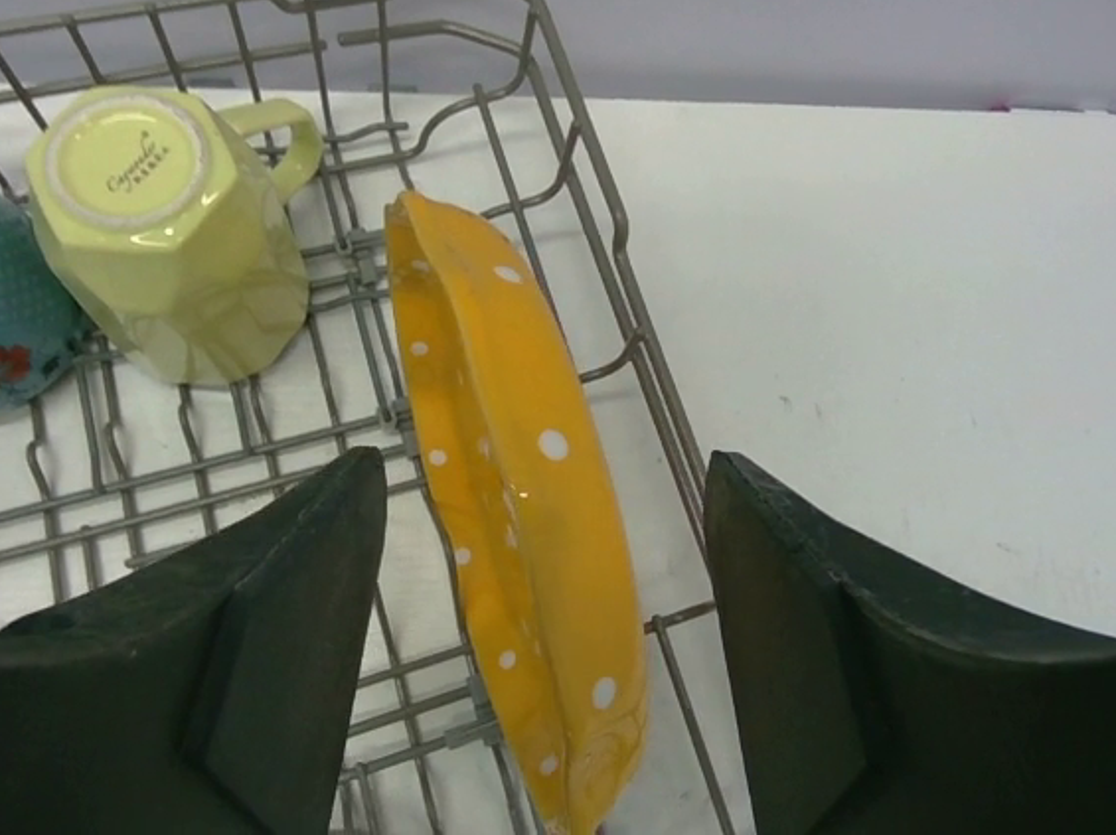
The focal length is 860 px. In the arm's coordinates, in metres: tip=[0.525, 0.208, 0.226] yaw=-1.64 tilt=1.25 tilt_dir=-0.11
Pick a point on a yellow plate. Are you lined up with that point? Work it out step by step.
Yellow plate: at (506, 429)
Where the gripper would land, going straight down: (526, 499)
Error right in the picture ≈ -0.004 m
Error up in the picture ≈ 0.014 m
Picture right, in the arm's axes = (cos(yaw), sin(yaw)) = (cos(-1.64), sin(-1.64)) = (-0.069, -0.998)
Picture up, in the arm's axes = (-sin(yaw), cos(yaw)) = (0.998, -0.069)
Move = error right × picture right + error up × picture up = -0.004 × (-0.069, -0.998) + 0.014 × (0.998, -0.069) = (0.014, 0.003) m
New position = tip + move = (0.525, 0.208) + (0.014, 0.003) = (0.539, 0.211) m
Length of the move = √(0.014² + 0.003²) = 0.014 m
Lined up (within 0.02 m)? 0.014 < 0.02, so yes
